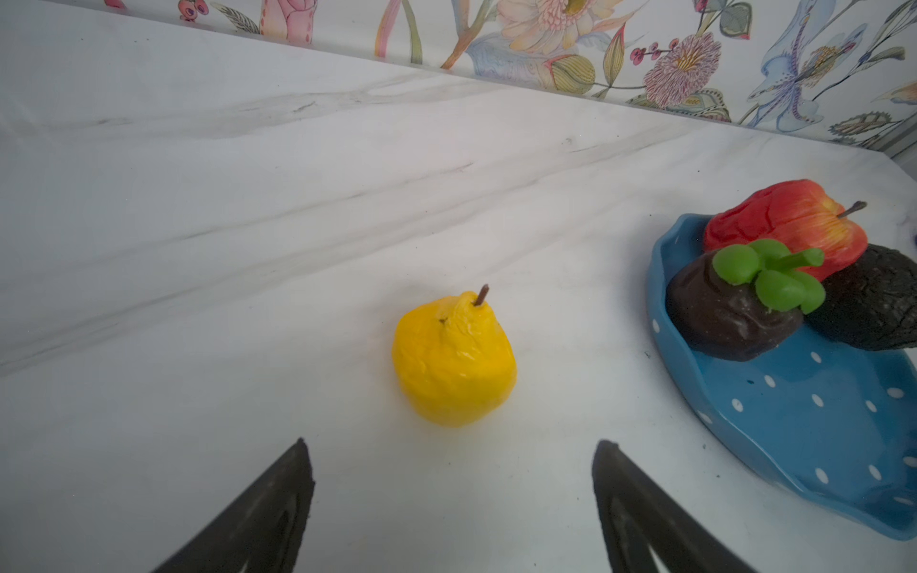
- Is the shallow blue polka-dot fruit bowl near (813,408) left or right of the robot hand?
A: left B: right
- B
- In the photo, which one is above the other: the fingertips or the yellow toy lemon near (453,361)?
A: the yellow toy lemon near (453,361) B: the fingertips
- A
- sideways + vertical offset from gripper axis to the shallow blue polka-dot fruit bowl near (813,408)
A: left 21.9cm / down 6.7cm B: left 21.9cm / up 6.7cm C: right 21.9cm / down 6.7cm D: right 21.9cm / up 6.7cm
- C
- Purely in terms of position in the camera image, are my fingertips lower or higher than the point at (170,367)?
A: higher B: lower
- B
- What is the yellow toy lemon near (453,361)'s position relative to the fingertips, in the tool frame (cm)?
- left 0.0cm / up 0.6cm / forward 3.5cm
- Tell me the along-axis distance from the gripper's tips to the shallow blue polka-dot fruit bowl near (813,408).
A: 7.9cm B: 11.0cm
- A
